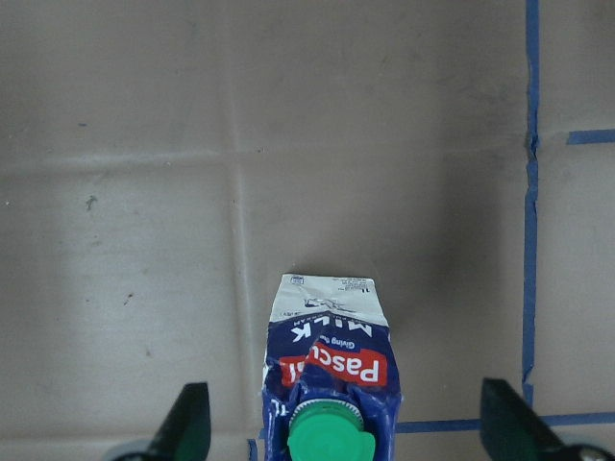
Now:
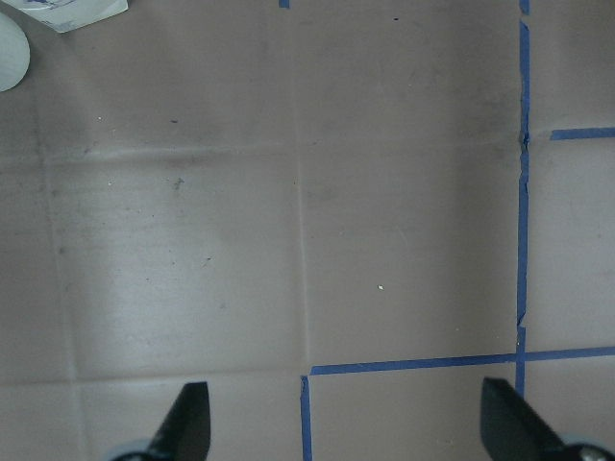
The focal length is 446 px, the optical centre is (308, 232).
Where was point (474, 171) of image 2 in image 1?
[465, 185]
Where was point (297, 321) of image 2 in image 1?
[241, 373]
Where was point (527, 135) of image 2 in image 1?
[535, 139]
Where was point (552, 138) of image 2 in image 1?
[569, 142]
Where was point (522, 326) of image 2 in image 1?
[528, 383]
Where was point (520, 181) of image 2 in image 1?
[526, 199]
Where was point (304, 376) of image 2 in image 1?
[251, 441]
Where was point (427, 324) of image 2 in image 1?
[406, 379]
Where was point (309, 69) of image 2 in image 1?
[250, 56]
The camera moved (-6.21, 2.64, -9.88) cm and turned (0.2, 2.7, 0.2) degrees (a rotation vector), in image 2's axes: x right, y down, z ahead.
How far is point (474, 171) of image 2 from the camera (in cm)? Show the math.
Same point in image 1: (465, 185)
Lens distortion: small
Without the rotation = (465, 185) rotated by (-0.2, -2.7, -0.2) degrees = (442, 187)
Disparity in x = 442 − 474 = -32 px
Pixels from centre = 442 − 308 = 134 px
Depth = (focal length × move right − pixels from centre × move ahead) ÷ disparity = (446 × (-6.21) − 134 × (-9.88)) ÷ (-32) = (-2769.66 − (-1323.92)) ÷ (-32) = -1445.74 ÷ (-32) = 45.2 cm
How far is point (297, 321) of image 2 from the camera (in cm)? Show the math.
Same point in image 1: (241, 373)
Lens distortion: small
Without the rotation = (241, 373) rotated by (-0.2, -2.7, -0.2) degrees = (220, 376)
Disparity in x = 220 − 297 = -77 px
Pixels from centre = 220 − 308 = -88 px
Depth = (focal length × move right − pixels from centre × move ahead) ÷ disparity = (446 × (-6.21) − (-88) × (-9.88)) ÷ (-77) = (-2769.66 − 869.44) ÷ (-77) = -3639.1 ÷ (-77) = 47.3 cm
